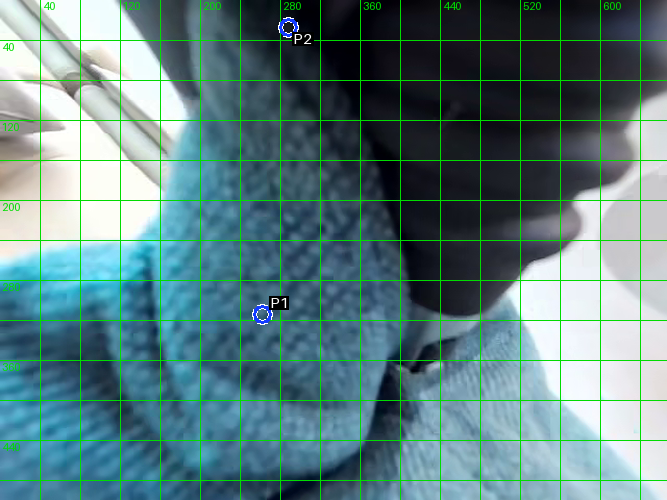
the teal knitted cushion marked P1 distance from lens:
5.1cm
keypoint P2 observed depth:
4.0cm
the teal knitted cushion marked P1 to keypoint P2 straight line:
4.0cm
